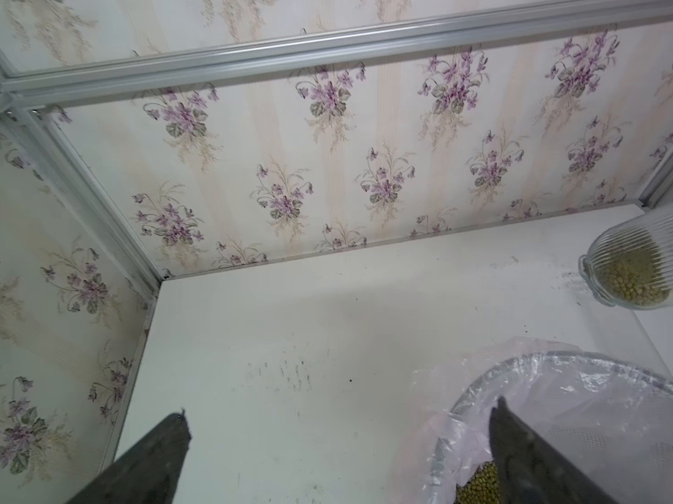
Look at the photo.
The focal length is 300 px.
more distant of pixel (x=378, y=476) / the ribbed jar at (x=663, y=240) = pixel (x=378, y=476)
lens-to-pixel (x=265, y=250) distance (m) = 0.683
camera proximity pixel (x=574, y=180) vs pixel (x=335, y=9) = pixel (x=335, y=9)
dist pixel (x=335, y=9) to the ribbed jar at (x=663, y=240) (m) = 0.449
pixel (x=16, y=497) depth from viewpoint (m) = 0.362
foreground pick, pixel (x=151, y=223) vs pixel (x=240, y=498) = pixel (x=240, y=498)
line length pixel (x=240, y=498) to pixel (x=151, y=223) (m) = 0.460
